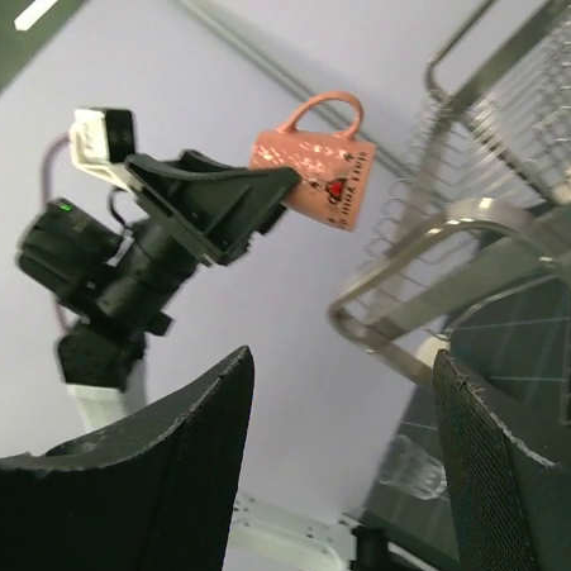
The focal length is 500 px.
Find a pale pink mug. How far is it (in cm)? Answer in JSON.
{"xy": [331, 161], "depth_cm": 35.0}
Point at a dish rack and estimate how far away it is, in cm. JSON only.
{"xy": [477, 228], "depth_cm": 29.1}
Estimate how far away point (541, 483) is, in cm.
6.6
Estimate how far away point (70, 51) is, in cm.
87.1
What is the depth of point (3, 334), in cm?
78.0
